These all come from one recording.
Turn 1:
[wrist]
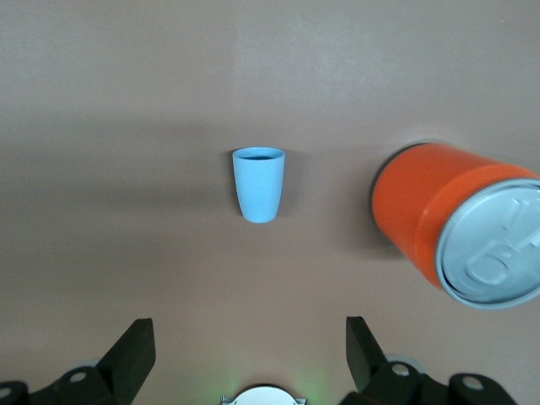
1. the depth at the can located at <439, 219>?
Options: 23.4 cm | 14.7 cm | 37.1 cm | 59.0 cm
37.1 cm
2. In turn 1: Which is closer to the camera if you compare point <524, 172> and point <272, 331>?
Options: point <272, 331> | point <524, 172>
point <524, 172>
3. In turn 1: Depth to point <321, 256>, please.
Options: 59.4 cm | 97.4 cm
59.4 cm
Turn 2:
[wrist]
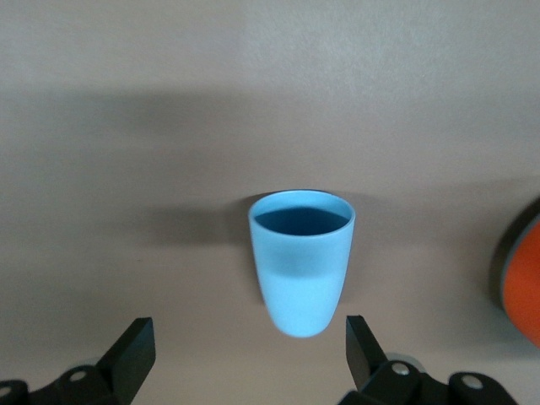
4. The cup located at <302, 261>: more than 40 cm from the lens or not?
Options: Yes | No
No
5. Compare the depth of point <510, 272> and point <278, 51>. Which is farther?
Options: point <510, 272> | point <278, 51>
point <510, 272>
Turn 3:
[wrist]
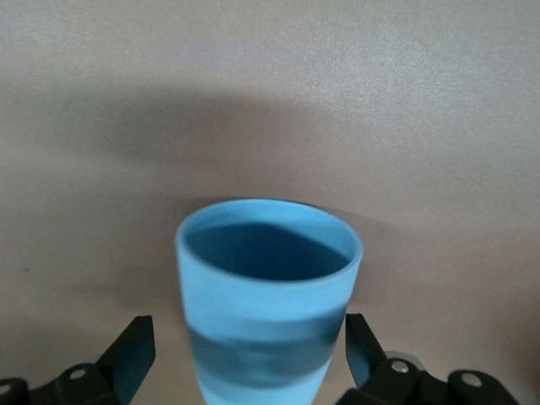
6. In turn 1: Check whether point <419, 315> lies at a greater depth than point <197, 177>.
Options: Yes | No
Yes
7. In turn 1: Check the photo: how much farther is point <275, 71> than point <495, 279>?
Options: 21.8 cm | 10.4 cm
10.4 cm
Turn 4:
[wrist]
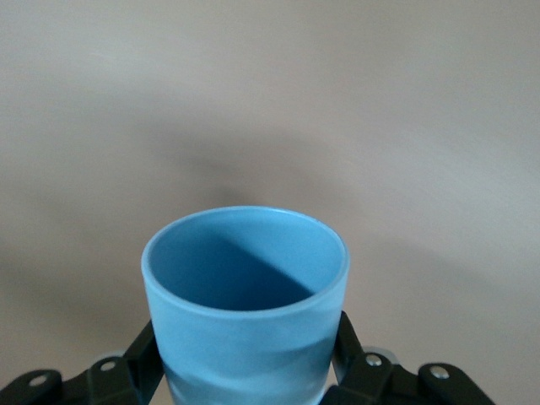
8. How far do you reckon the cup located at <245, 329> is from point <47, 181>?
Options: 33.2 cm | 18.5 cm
33.2 cm
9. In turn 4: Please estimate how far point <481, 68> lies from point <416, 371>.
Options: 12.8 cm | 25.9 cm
25.9 cm
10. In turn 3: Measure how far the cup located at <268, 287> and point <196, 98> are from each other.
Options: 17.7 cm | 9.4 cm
9.4 cm
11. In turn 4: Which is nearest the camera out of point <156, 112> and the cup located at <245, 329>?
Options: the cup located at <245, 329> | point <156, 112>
the cup located at <245, 329>
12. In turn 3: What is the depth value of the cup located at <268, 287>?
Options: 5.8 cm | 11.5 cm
11.5 cm
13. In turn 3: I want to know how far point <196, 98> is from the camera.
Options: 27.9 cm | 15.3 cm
15.3 cm
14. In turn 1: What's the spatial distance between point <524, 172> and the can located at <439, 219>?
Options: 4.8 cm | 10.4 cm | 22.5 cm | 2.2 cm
10.4 cm
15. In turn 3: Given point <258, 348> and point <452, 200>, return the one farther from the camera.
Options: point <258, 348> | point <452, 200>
point <452, 200>
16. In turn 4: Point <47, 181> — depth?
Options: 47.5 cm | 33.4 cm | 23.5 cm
33.4 cm
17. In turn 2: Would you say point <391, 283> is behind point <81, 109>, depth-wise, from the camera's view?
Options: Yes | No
Yes
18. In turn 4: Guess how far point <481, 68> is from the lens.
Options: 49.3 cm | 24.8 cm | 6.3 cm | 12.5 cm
24.8 cm
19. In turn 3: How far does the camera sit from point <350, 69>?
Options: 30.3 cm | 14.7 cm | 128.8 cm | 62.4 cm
14.7 cm
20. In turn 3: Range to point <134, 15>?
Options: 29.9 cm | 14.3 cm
14.3 cm
